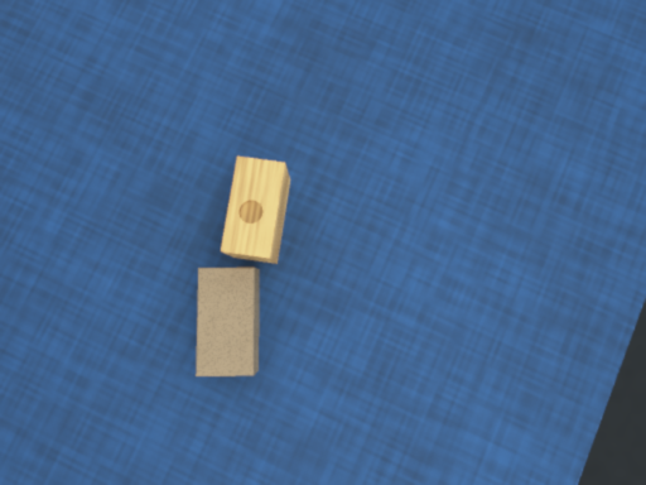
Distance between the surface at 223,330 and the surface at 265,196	4 inches
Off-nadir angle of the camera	7°
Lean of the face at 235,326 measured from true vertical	90°
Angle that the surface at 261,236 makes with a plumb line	90°
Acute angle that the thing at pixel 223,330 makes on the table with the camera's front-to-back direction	4°
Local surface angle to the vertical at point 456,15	90°
